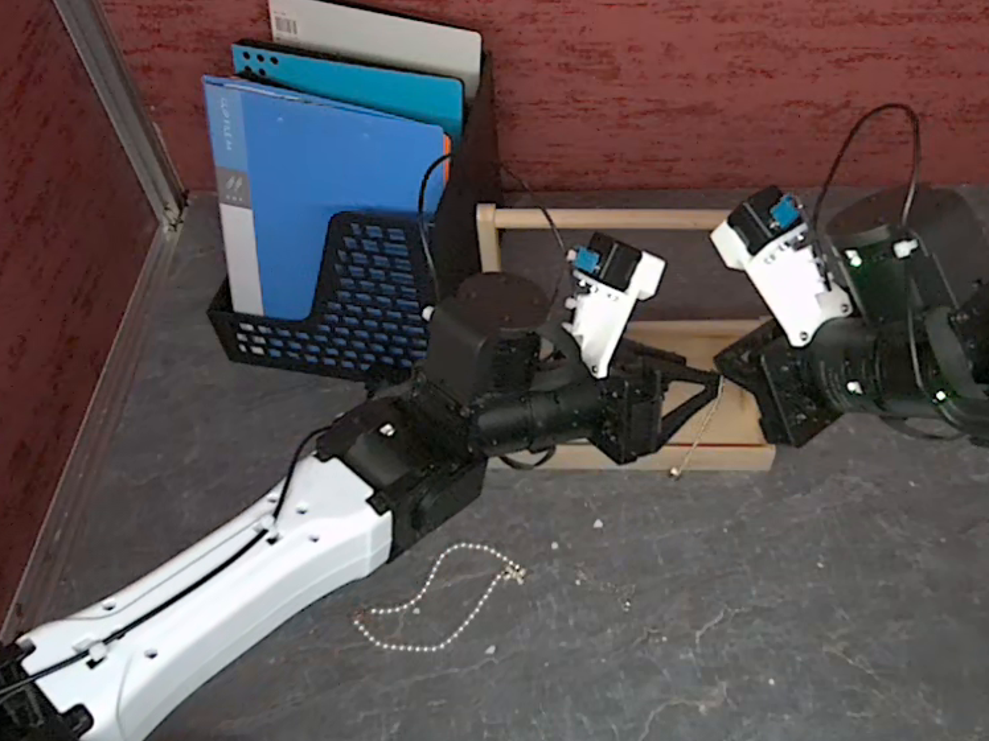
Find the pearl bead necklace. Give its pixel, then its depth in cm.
(512, 572), 91.5 cm
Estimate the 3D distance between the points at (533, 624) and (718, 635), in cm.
17.1
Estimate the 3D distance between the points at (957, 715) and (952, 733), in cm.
1.6
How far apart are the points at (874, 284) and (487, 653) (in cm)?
56.4
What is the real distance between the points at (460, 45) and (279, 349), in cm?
38.2
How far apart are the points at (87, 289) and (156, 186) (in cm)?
19.5
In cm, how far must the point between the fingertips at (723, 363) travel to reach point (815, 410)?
10.3
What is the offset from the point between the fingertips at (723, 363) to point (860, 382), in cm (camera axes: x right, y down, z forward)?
5.6, 0.0, -13.5
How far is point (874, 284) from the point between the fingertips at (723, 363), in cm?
20.1
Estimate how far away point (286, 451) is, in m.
1.006
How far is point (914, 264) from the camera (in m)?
0.468
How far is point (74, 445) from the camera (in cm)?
105.6
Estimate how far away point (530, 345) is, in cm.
57.7
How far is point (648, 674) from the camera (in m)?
0.861
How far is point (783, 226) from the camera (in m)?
0.564
